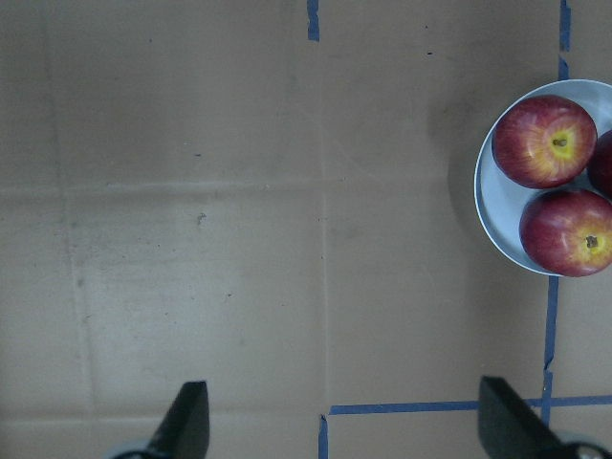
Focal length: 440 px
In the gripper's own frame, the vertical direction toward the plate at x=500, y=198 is up.
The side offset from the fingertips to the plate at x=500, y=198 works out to 167 millimetres right.
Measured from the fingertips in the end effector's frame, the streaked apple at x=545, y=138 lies 175 millimetres right, 111 millimetres up and 206 millimetres forward.
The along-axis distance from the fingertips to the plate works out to 268 millimetres.
